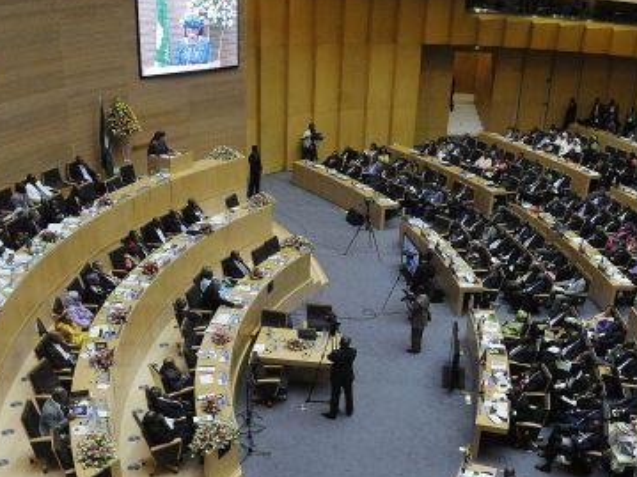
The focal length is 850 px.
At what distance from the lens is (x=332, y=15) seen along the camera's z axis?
2443cm

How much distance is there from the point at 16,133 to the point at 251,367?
21.8 ft

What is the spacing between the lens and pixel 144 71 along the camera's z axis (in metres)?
19.1

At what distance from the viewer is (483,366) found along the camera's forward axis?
1242cm

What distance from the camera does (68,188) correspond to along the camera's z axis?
1700 cm

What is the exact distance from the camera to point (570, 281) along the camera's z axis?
15.9 m

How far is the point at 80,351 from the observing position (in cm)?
1161

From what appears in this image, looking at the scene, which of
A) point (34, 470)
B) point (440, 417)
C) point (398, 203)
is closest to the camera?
point (34, 470)

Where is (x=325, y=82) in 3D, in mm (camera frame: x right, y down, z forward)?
(232, -4534, 25016)

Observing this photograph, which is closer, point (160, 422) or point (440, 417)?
point (160, 422)

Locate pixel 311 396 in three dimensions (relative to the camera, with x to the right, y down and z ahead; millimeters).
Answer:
(-102, 2377, 12789)

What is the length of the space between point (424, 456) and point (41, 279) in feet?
20.9

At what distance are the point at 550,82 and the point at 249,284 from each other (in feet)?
62.1

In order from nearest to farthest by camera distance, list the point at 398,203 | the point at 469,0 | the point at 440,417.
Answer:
the point at 440,417 < the point at 398,203 < the point at 469,0

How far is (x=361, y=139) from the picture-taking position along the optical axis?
86.9 ft

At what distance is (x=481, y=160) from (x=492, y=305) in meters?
7.16

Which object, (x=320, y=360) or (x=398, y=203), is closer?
(x=320, y=360)

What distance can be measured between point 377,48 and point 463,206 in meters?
8.16

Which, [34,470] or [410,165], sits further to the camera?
[410,165]

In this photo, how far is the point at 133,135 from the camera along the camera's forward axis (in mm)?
19504

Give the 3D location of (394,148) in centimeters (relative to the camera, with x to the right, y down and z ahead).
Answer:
(218, -257, 2418)

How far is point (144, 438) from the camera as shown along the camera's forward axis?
1083cm

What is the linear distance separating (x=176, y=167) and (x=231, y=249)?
2.98m
